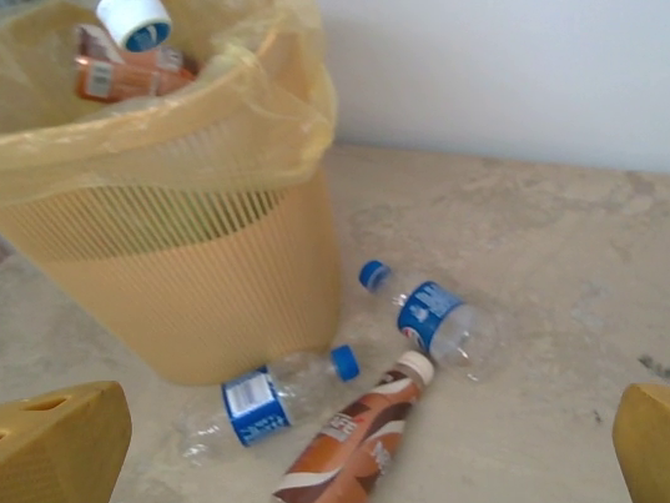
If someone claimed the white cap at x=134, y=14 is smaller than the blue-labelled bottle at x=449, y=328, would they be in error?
no
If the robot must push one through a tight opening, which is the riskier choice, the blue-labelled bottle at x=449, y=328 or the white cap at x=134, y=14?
the blue-labelled bottle
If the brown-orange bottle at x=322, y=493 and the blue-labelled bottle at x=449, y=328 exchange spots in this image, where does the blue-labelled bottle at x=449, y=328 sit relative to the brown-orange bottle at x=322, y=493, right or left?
left
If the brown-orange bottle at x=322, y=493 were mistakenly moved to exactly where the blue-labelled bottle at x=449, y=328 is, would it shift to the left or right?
right
